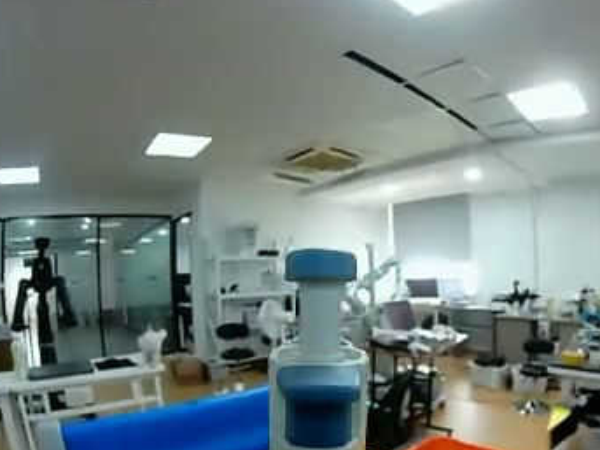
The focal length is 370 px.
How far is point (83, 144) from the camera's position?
334.5 centimetres

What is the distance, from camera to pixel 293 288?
201.89 inches

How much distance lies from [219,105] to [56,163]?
2250 mm

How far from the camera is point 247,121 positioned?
3.405 meters

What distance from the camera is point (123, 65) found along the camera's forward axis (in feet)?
7.204

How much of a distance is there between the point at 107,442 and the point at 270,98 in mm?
2993

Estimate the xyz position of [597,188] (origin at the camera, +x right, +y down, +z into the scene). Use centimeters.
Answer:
(385.2, -78.1, 377.2)

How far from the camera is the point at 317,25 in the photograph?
2.011 meters

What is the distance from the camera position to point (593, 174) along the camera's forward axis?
368.5 centimetres

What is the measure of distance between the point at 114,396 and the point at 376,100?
3697 millimetres

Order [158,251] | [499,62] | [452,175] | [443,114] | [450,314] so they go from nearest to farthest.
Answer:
[499,62] → [443,114] → [452,175] → [450,314] → [158,251]

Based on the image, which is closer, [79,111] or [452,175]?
[79,111]

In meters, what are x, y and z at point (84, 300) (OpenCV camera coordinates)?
(-3.333, 0.971, 4.978)

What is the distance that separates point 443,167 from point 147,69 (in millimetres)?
3393

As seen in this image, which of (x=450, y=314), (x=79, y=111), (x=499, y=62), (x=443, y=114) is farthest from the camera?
(x=450, y=314)

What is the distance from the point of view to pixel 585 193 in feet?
12.835

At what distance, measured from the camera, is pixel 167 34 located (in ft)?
6.443

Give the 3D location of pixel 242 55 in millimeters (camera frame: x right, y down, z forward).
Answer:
(-381, -1165, 2303)

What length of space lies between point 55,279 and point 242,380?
241.4 cm

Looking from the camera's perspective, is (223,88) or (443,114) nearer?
(223,88)

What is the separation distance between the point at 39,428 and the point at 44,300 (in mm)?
2872

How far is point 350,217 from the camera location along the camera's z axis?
6.483m

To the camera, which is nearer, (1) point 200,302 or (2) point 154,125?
(2) point 154,125
